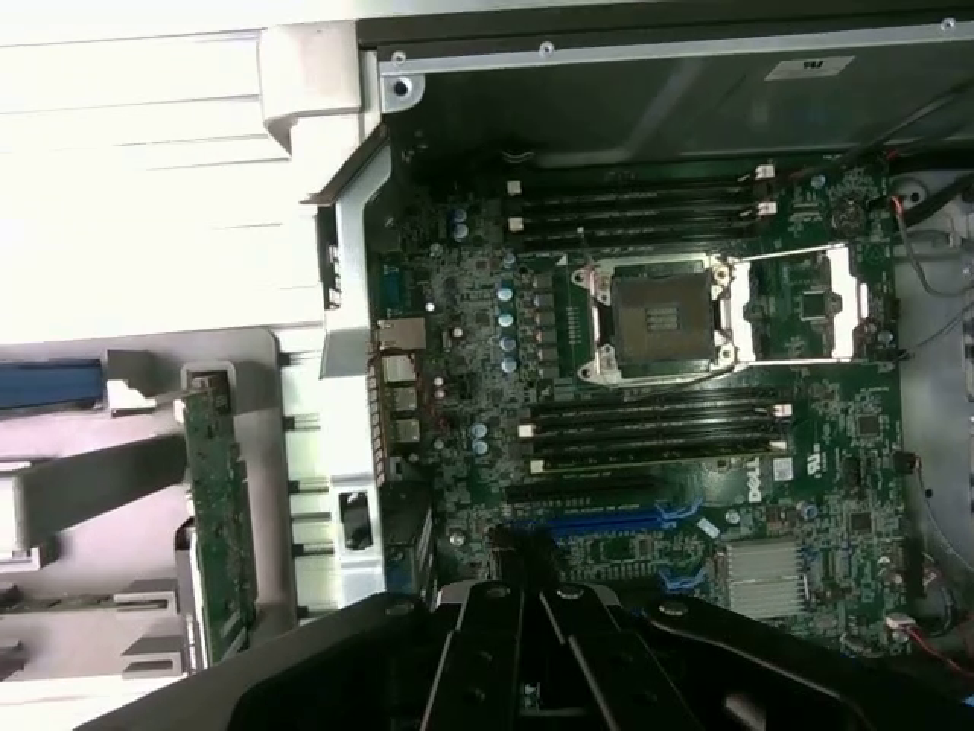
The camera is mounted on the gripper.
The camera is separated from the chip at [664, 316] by 35 cm.
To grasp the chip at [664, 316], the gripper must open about 6 cm.
